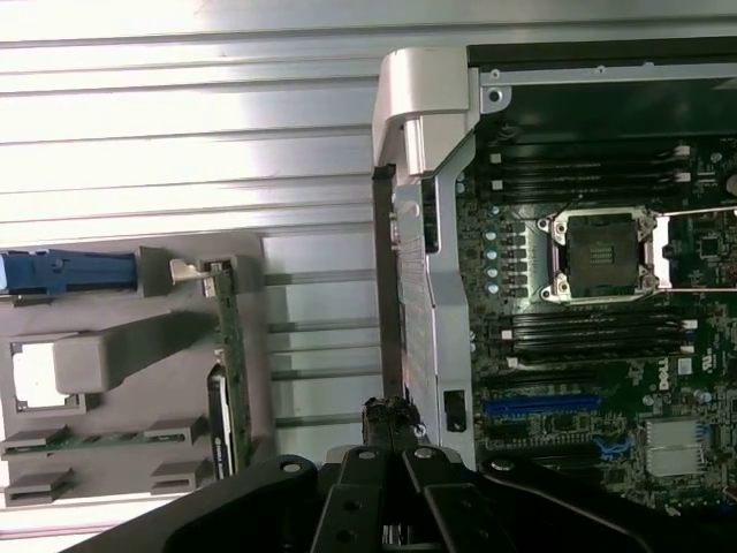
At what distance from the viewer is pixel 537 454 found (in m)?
0.365

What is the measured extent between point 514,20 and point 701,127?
166 millimetres

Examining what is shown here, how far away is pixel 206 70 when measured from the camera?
1.197 feet

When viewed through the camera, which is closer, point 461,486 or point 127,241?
point 461,486

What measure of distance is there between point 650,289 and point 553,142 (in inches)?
5.55

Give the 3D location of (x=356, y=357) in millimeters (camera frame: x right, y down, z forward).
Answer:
(-9, 63, 376)

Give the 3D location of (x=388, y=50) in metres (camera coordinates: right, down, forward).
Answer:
(0.017, -0.188, 0.366)

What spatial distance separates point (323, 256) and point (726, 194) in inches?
12.95

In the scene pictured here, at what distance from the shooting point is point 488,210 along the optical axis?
355mm

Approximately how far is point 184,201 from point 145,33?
0.138 m

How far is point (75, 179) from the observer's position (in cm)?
36.6

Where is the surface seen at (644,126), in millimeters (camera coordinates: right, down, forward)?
(202, -114, 328)

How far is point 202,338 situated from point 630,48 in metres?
0.338

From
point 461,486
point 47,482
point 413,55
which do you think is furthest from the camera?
point 47,482

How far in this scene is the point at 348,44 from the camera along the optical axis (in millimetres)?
366

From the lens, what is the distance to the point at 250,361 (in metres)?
0.369

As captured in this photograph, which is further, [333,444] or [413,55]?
[333,444]

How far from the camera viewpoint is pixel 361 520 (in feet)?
0.259

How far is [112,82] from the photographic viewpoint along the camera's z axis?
1.194 feet

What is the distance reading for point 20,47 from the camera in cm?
36.3

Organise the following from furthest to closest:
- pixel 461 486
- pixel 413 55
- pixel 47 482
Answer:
1. pixel 47 482
2. pixel 413 55
3. pixel 461 486

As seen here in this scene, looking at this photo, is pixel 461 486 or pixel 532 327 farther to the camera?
pixel 532 327

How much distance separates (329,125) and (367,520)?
1.104 ft
